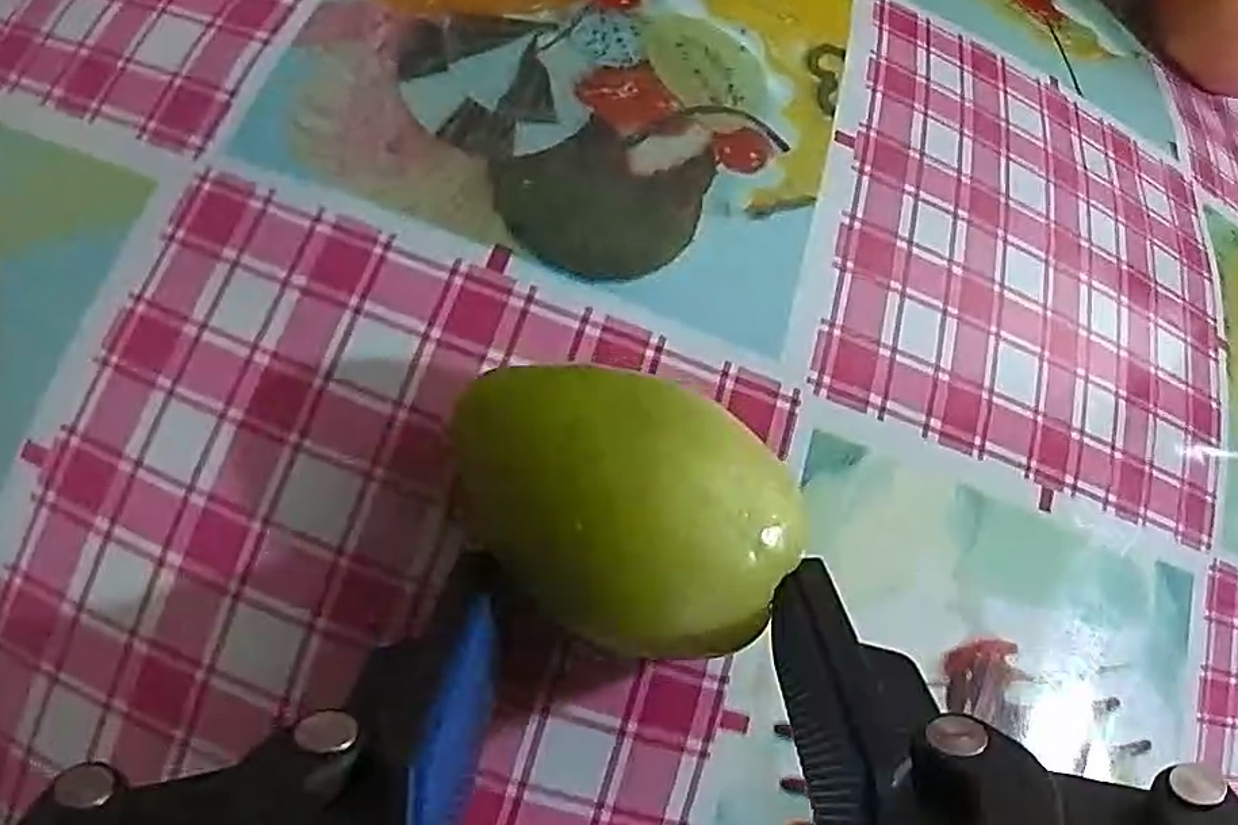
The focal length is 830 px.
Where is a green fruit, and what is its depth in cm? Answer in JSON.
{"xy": [650, 525], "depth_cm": 10.2}
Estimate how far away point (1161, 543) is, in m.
0.17
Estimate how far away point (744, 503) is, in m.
0.11
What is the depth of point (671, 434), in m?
0.11
